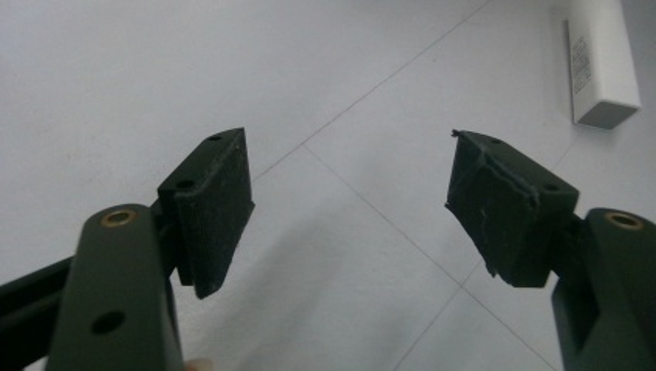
1. The surface at (x=39, y=343) is how far from the surface at (x=613, y=288) in m? No need to be exact. Format: JSON
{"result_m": 0.10}
2. what depth is the surface at (x=73, y=248) at
Use m. No need to be exact. Format: JSON
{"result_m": 0.13}
3. I'd like the distance from the camera to the surface at (x=613, y=288). Use m. No need to be exact. Format: JSON
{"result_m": 0.06}
4. For this image, determine the depth of the surface at (x=387, y=258). Use m. No need to be exact. Format: JSON
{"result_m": 0.14}
5. What depth would a depth sensor at the camera report for the surface at (x=0, y=201) in m? No need to be exact. Format: JSON
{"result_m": 0.14}
6. Which one's nearer, the surface at (x=602, y=198) or the surface at (x=39, y=343)? Format: JSON
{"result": "surface at (x=39, y=343)"}
7. The surface at (x=172, y=133): less than 0.4 m from camera? Format: JSON
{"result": true}
